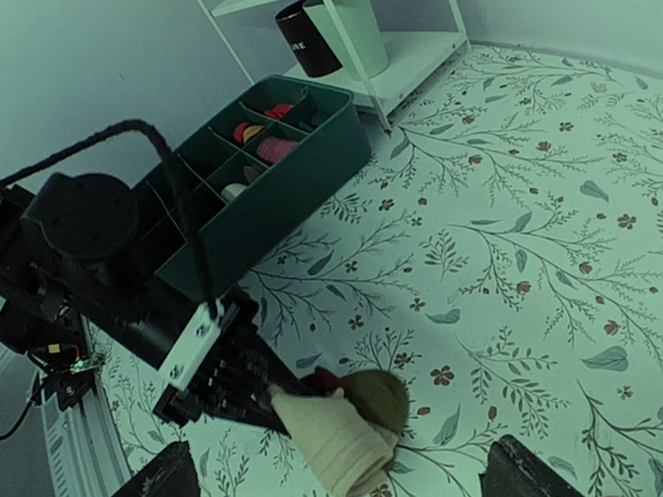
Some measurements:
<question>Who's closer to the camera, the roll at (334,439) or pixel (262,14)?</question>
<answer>The roll at (334,439).</answer>
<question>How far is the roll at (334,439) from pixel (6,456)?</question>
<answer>565 millimetres.</answer>
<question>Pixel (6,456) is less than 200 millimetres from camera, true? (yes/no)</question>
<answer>No.</answer>
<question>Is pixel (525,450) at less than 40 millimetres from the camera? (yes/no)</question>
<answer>No.</answer>
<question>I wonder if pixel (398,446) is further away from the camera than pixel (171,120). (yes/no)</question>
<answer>No.</answer>
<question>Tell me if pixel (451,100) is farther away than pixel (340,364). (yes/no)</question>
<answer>Yes.</answer>
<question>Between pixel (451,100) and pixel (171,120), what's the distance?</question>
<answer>487 millimetres.</answer>
